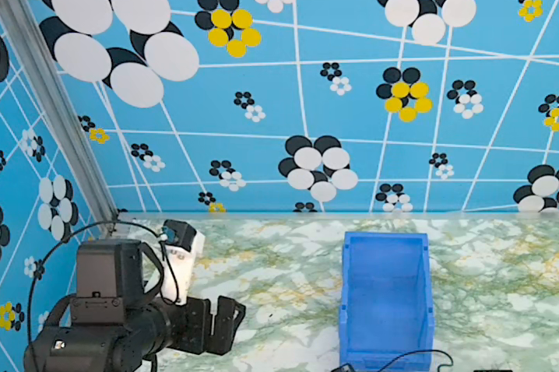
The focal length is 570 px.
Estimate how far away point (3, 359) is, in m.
0.922
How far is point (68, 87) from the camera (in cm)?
103.1
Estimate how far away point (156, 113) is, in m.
1.075
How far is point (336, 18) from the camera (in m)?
0.944
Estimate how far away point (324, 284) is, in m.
1.110
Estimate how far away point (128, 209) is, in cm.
126.4
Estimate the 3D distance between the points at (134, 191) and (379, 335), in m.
0.615
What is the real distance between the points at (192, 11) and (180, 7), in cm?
2.0
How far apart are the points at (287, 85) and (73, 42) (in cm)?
36.3
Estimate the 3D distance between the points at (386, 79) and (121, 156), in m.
0.549
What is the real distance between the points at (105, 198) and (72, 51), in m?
0.328
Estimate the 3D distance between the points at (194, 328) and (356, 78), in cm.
58.9
